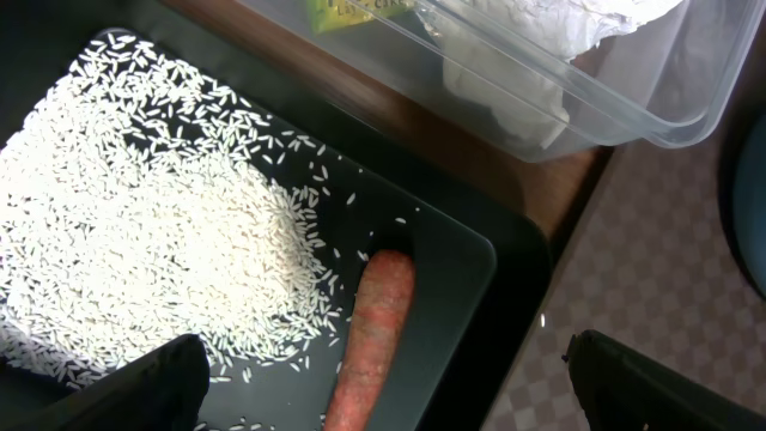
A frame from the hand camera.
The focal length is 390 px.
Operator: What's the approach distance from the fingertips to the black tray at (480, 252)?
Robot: Looks like 4.8 in.
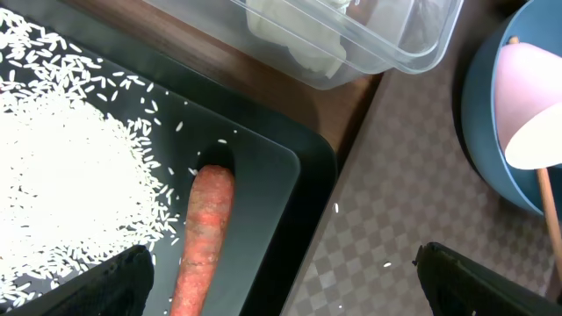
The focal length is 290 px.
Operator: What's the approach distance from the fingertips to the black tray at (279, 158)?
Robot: Looks like 4.7 in.
